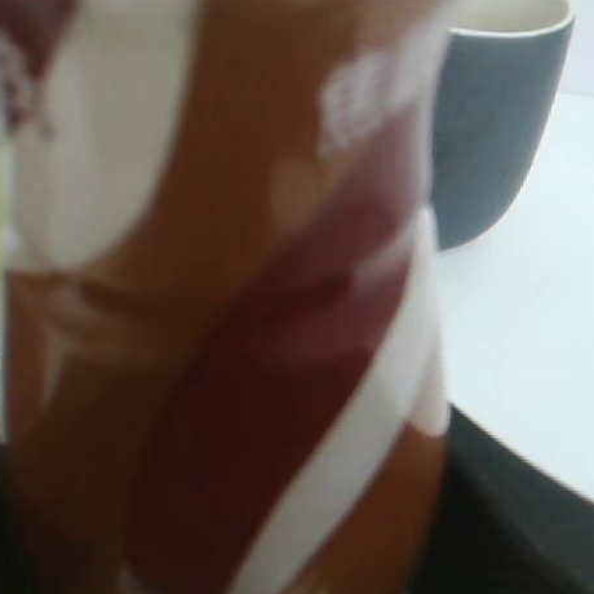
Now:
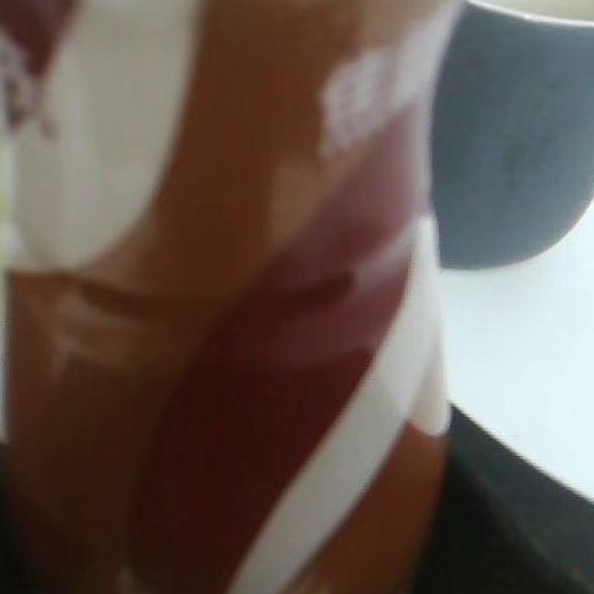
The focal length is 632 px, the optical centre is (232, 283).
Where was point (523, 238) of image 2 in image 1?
[458, 225]
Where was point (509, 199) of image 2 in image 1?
[442, 190]
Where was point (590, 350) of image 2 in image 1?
[518, 325]
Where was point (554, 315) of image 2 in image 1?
[487, 294]
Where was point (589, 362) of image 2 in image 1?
[516, 335]
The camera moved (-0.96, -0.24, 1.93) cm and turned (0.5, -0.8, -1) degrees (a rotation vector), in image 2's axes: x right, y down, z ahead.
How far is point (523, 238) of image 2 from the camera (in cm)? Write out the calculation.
Match in image 1: (458, 225)
Lens distortion: small
Corrected for the turn = (458, 225) rotated by (-0.5, 0.8, 1) degrees = (469, 234)
Disparity in x = 469 - 523 = -54 px
Pixels from centre = 469 - 232 = 237 px
Depth = (focal length * move right - pixels from centre * move ahead) / disparity = (632 * (-0.96) - 237 * 1.93) / (-54) = (-606.72 - 457.41) / (-54) = -1064.13 / (-54) = 19.7 cm
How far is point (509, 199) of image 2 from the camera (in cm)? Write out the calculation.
Match in image 1: (442, 190)
Lens distortion: small
Corrected for the turn = (442, 190) rotated by (-0.5, 0.8, 1) degrees = (453, 199)
Disparity in x = 453 - 509 = -56 px
Pixels from centre = 453 - 232 = 221 px
Depth = (focal length * move right - pixels from centre * move ahead) / disparity = (632 * (-0.96) - 221 * 1.93) / (-56) = (-606.72 - 426.53) / (-56) = -1033.25 / (-56) = 18.5 cm
